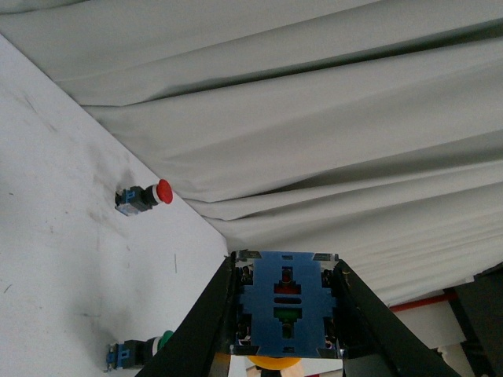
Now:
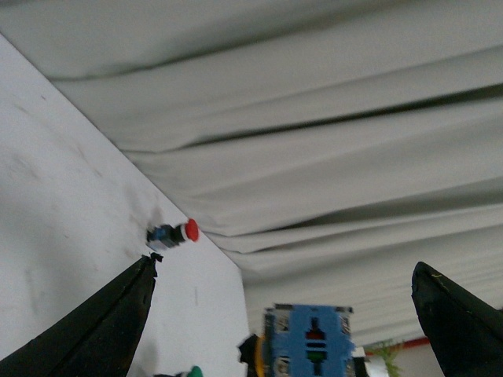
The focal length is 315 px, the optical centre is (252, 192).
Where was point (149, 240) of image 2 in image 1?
[118, 203]
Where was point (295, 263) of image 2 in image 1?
[280, 230]
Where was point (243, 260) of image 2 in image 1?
[226, 228]
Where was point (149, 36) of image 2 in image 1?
out of view
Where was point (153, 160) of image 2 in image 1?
[119, 116]
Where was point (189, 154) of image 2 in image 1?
[157, 108]
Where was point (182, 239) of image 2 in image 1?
[155, 202]
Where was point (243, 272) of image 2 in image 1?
[227, 241]
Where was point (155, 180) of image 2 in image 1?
[124, 140]
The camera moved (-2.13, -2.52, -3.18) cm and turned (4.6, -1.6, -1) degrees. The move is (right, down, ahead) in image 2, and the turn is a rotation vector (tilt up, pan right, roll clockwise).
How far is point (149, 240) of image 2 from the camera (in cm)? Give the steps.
Match in image 1: (118, 203)
Lens distortion: small
Corrected for the turn = (118, 203) rotated by (-4.6, 1.6, 1) degrees = (127, 226)
Parallax in x = 127 - 149 = -22 px
Pixels from centre = 127 - 252 = -125 px
Depth = (focal length × move right - pixels from centre × move ahead) / parallax = (315 × (-2.13) - (-125) × (-3.18)) / (-22) = (-670.95 - 397.5) / (-22) = -1068.45 / (-22) = 48.6 cm
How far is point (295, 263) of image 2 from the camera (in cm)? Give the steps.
Match in image 1: (280, 230)
Lens distortion: small
Corrected for the turn = (280, 230) rotated by (-4.6, 1.6, 1) degrees = (288, 257)
Parallax in x = 288 - 295 = -7 px, too small to triangulate
Depth ≈ 90.3 cm
